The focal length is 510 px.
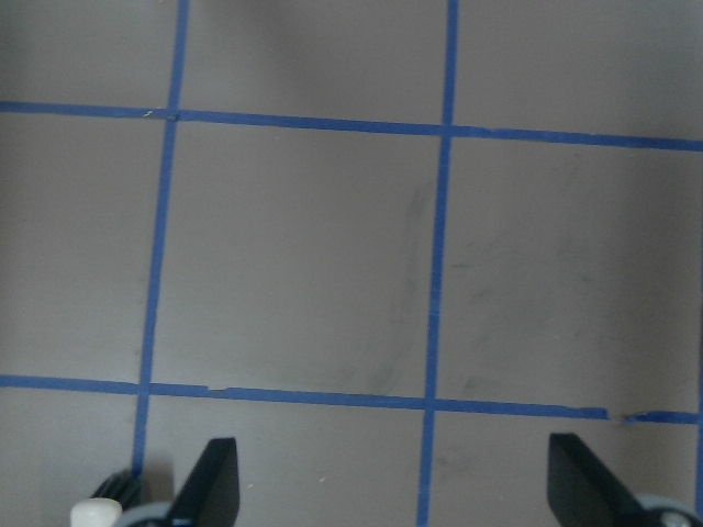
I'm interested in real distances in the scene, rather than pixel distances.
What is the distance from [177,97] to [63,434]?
0.306 meters

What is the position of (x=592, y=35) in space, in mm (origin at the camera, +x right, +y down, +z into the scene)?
(208, -200, 449)

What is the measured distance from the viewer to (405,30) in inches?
17.68

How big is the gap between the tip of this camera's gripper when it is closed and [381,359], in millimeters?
275

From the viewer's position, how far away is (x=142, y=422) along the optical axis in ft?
1.413

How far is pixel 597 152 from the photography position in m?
0.443

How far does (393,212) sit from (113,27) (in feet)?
0.972

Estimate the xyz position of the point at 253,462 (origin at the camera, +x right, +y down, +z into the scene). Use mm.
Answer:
(-89, 172, 429)

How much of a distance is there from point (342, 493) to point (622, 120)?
1.325 ft

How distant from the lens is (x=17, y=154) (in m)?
0.441

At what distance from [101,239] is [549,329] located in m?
0.393

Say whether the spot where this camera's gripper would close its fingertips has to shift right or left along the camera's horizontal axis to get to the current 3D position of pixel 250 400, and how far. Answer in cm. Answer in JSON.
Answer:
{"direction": "left", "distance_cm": 10.2}

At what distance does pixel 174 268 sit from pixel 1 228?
155mm

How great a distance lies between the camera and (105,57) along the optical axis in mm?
446

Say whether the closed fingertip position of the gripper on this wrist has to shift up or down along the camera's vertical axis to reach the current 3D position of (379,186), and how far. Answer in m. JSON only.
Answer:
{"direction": "up", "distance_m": 0.124}

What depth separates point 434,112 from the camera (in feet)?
1.459

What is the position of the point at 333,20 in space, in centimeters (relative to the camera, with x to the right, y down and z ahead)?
(-2.2, -21.3, 44.9)

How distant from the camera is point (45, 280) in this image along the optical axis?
0.437 meters

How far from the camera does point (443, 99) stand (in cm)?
44.6

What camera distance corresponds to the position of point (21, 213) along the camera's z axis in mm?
439

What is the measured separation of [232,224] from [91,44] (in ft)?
0.668

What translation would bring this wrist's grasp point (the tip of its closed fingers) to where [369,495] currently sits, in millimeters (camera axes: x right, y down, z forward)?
(-1, 139, 268)
